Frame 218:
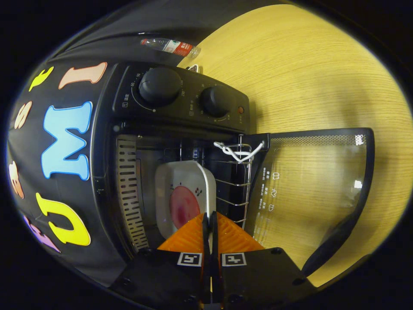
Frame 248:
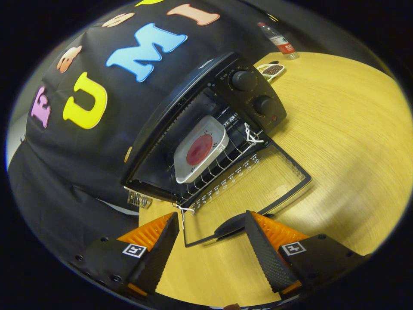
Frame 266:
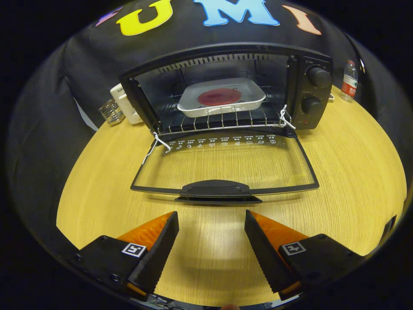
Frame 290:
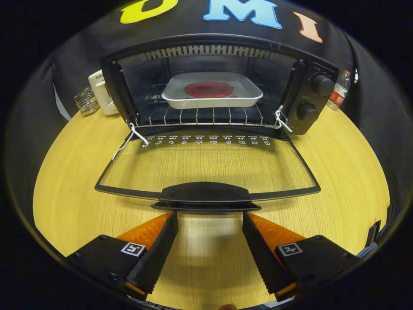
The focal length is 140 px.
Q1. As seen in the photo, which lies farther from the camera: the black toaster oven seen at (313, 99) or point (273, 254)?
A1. black toaster oven seen at (313, 99)

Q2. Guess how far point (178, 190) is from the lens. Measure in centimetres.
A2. 13.6

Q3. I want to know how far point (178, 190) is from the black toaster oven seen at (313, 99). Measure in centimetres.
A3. 23.6

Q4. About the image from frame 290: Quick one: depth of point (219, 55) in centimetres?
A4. 27.3

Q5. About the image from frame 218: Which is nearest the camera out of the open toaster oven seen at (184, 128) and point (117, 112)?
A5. point (117, 112)

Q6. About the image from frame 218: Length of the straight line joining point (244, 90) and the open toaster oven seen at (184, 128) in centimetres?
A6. 14.7

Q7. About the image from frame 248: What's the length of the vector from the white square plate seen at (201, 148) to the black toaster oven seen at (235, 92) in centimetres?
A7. 14.2

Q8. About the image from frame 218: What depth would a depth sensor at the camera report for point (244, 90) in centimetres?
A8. 20.3

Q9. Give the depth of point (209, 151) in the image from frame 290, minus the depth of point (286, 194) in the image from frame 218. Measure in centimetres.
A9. 7.2

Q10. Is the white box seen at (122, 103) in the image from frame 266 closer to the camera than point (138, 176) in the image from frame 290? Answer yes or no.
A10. no

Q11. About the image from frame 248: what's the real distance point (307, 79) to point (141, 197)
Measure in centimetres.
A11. 73.5

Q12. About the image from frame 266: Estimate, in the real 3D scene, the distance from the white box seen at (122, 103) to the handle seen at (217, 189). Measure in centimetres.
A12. 35.3

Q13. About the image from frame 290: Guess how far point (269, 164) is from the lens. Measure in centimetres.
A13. 19.9

